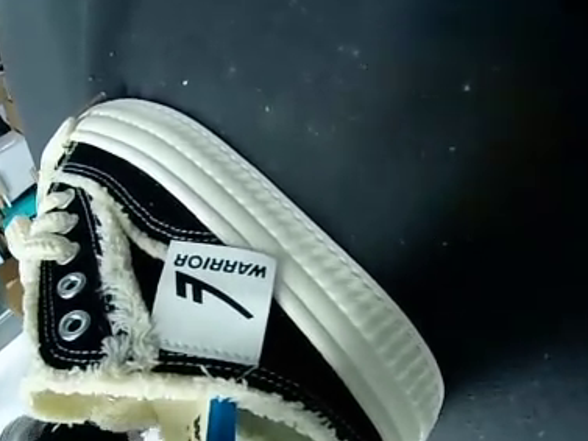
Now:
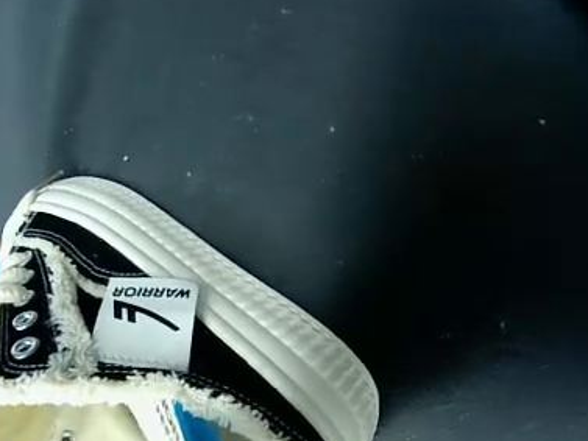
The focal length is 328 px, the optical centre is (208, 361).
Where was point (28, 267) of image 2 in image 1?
[71, 210]
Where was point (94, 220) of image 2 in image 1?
[148, 158]
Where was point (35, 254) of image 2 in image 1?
[78, 194]
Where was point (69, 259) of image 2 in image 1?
[120, 205]
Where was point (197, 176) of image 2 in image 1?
[275, 112]
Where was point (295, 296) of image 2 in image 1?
[386, 268]
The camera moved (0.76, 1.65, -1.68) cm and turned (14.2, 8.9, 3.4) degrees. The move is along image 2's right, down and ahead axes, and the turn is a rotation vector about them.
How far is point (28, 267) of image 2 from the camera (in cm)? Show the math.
Match in image 1: (71, 210)
Lens distortion: too large to triangulate
Depth by eye ≈ 13.9 cm
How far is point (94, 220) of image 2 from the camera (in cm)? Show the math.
Match in image 1: (148, 158)
Lens distortion: too large to triangulate
Depth by eye ≈ 13.5 cm
